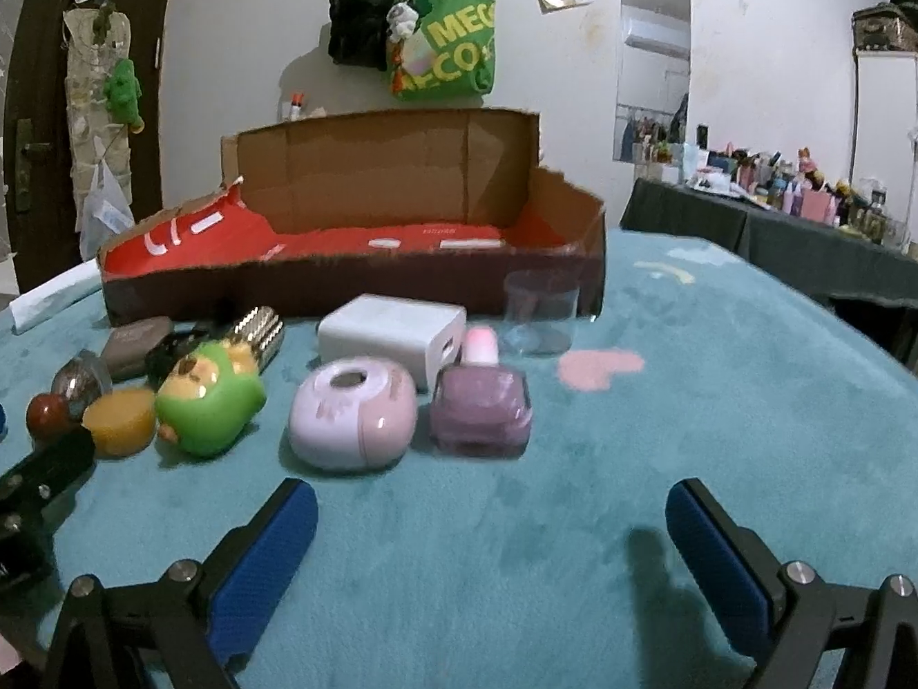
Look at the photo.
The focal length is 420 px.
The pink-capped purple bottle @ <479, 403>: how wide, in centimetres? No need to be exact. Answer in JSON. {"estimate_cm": 3}
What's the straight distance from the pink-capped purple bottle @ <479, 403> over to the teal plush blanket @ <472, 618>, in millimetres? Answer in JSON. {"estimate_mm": 73}
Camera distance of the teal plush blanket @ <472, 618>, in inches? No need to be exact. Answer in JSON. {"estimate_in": 4}
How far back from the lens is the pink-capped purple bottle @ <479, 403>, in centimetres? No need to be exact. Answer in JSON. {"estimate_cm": 14}
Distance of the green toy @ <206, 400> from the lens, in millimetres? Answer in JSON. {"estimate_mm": 124}
